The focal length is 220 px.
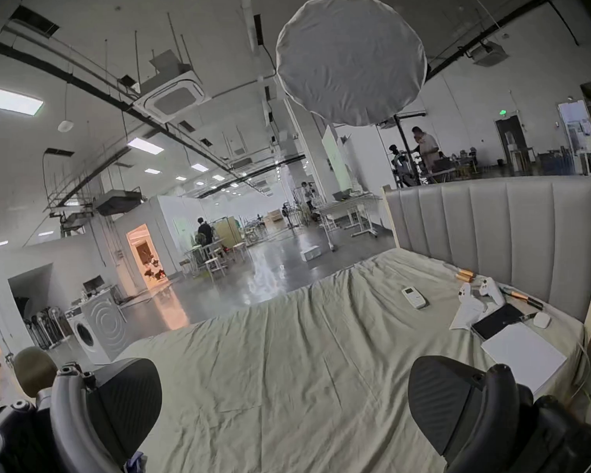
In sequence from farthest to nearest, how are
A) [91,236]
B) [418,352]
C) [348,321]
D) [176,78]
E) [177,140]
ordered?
[91,236], [177,140], [176,78], [348,321], [418,352]

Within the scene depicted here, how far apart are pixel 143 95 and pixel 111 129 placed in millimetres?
3610

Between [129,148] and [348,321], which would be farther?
[129,148]

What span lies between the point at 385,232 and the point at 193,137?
725.1 centimetres

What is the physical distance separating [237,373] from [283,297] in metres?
0.59

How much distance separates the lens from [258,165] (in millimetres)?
7757

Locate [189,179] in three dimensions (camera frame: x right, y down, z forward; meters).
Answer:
(-3.836, -2.150, 7.356)

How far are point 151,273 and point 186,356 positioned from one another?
7.20 metres

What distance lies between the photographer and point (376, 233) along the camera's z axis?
3522mm

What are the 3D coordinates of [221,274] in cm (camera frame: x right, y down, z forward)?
(-174.2, 87.1, 494.4)

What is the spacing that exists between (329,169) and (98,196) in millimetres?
7677

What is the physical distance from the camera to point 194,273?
6.04 meters

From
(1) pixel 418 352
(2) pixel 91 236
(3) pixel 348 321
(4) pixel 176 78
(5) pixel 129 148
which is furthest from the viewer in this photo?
(2) pixel 91 236

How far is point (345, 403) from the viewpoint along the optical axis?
0.41 metres

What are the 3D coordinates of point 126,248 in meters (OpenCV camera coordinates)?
(-5.959, 0.309, 6.299)

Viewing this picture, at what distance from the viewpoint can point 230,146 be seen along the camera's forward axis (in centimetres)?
767.2

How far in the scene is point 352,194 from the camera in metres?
3.83

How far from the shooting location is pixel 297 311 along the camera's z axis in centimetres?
96.6

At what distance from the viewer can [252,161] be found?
7.73 meters

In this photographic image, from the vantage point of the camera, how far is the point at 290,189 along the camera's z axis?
24.486 ft

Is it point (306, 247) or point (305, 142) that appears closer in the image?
point (306, 247)

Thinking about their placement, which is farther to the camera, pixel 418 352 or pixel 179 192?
pixel 179 192

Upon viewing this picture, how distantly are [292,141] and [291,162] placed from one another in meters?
0.82
